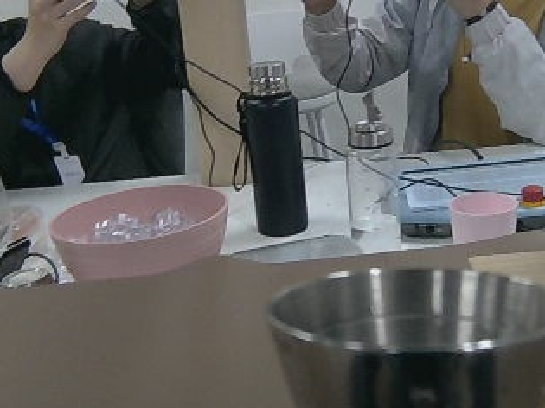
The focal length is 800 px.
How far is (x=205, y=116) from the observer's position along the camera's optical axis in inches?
50.05

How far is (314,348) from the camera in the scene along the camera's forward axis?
0.432ft

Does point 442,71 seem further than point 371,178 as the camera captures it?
Yes

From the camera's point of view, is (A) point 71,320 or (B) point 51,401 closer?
(B) point 51,401

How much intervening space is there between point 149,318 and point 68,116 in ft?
3.257

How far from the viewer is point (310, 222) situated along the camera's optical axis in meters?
1.104

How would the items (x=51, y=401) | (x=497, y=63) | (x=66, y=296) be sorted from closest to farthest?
(x=51, y=401), (x=66, y=296), (x=497, y=63)

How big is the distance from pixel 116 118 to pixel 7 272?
0.684 m

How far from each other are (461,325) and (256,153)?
34.79 inches

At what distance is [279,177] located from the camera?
104.4 cm

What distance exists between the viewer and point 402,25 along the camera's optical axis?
5.268 feet

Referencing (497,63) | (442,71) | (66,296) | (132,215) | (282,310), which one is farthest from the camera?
(442,71)

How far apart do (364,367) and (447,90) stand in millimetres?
1486

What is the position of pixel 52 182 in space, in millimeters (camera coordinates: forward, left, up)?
(1529, 401, 41)

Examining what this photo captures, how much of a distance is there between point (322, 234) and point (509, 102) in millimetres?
417

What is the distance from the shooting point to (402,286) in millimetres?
173

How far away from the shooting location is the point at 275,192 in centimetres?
105.1

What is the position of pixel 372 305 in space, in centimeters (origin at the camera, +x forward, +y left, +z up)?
(17.2, -2.2, -2.2)

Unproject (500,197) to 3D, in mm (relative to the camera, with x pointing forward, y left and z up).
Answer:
(882, -256, 6)

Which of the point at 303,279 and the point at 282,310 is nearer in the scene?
the point at 282,310

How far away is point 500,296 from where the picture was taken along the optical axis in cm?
16.2

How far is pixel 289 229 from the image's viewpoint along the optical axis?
1.068 metres

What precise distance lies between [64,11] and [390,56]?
66.1cm
